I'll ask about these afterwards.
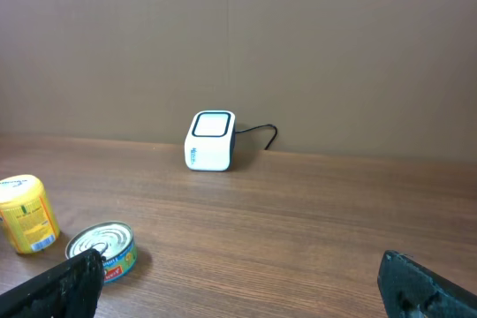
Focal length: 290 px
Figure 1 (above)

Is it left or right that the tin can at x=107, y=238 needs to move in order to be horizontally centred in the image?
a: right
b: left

a: right

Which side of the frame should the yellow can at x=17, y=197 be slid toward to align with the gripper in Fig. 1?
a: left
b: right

b: right

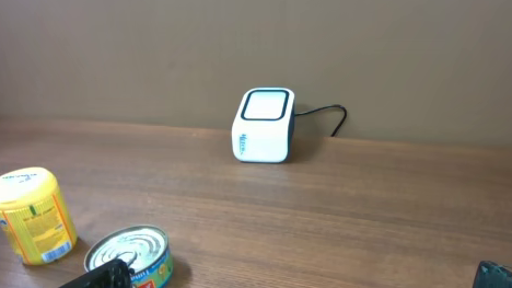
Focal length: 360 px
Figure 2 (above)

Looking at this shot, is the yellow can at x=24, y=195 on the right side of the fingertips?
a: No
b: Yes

a: No

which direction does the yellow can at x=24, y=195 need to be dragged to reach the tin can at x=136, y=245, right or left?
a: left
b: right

b: right

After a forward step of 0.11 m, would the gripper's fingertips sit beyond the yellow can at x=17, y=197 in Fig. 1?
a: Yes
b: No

b: No

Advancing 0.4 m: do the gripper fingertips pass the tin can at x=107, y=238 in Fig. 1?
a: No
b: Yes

b: Yes

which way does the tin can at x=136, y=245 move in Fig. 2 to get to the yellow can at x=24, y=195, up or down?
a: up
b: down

a: up

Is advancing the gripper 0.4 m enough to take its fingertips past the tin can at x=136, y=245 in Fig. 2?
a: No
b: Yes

b: Yes

